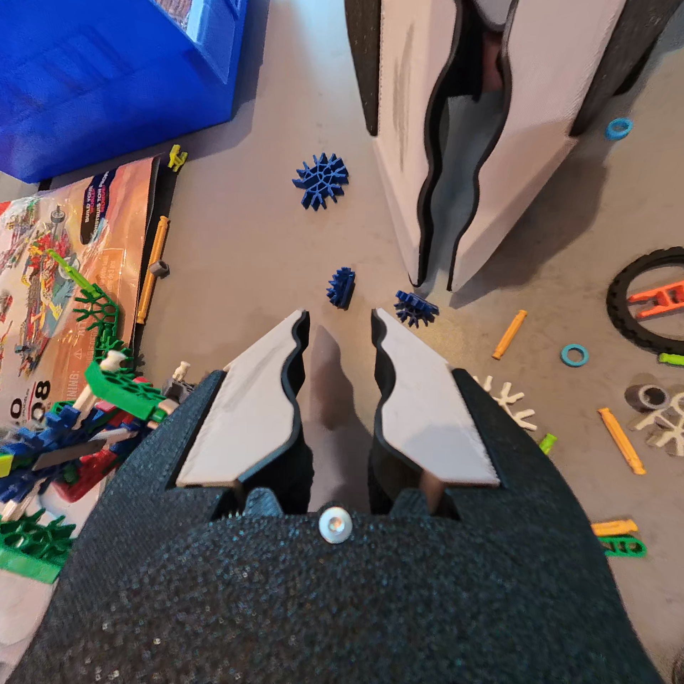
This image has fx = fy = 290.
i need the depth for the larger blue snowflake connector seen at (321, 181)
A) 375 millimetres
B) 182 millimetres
B

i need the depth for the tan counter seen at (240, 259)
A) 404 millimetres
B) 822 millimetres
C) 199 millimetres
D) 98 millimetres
C

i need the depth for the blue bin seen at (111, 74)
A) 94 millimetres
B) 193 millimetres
B

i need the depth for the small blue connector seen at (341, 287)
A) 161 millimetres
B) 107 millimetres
A

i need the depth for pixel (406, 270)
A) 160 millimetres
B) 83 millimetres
A

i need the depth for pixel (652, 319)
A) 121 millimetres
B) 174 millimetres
A

